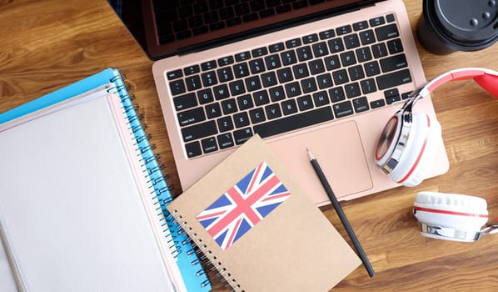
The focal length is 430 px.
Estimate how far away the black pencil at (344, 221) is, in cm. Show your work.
Edges: (307, 149), (373, 276)
Real span across the view ≈ 22.9 cm
Span in pixels = √((373 − 307)² + (276 − 149)²) = 143 px
Depth = focal length × real span / span in pixels = 430 × 22.9 / 143 = 68.9 cm
